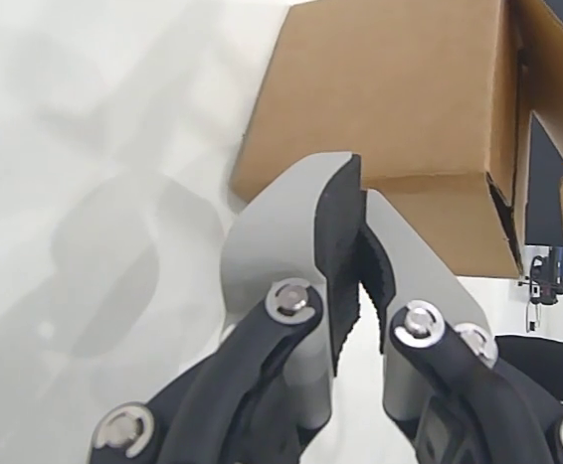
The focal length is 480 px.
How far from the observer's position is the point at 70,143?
4.69 inches

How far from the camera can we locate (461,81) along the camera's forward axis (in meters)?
0.137

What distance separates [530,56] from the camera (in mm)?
161

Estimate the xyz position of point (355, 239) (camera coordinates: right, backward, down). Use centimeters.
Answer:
(1.9, -11.9, 0.2)

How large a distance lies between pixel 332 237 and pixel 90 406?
74 millimetres

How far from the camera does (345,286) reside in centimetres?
11.7

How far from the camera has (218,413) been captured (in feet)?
0.240

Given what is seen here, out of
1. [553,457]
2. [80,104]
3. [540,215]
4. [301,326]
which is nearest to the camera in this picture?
[553,457]

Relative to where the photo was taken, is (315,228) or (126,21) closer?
(315,228)

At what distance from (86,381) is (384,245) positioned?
0.263ft

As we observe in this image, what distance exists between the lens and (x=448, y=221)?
0.144 m

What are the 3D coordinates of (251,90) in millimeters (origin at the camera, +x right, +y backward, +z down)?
(-11, -172, -51)

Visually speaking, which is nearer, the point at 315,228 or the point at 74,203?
the point at 315,228

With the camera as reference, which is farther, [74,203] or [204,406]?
[74,203]

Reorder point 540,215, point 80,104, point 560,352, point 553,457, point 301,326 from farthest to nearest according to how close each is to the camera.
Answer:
point 540,215, point 560,352, point 80,104, point 301,326, point 553,457

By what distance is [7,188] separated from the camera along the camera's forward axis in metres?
0.109

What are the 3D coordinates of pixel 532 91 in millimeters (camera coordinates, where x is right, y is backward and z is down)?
(97, -169, -54)

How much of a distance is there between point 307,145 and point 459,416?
10.4 centimetres

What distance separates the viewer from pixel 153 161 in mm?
139

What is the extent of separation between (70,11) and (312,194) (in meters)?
0.074

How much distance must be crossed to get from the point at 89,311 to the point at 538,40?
0.165 meters

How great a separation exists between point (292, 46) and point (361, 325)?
0.145 m

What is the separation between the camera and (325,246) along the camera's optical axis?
0.103m
